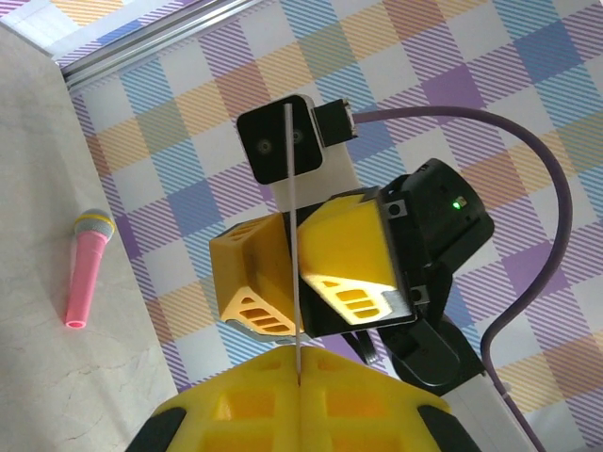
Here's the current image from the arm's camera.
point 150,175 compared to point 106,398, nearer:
Point 106,398
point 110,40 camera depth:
71 centimeters
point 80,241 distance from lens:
51 centimeters
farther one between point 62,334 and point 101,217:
Point 101,217
